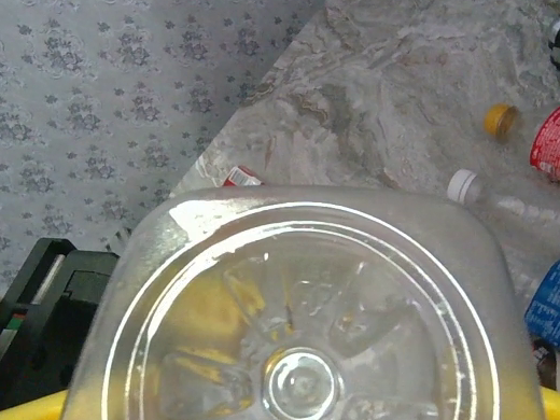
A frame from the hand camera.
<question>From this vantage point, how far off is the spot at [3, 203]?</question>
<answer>0.603 metres</answer>
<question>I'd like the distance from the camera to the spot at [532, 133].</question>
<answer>0.403 metres</answer>
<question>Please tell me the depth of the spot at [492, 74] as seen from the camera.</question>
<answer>0.447 metres</answer>
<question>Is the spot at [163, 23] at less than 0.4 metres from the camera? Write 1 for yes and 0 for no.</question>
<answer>0</answer>
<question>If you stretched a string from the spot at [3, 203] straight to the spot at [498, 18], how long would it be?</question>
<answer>0.680 metres</answer>
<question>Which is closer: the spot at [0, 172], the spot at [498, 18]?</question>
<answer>The spot at [498, 18]</answer>
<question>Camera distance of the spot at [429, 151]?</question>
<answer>0.459 metres</answer>
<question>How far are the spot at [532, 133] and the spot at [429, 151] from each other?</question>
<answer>0.100 metres</answer>
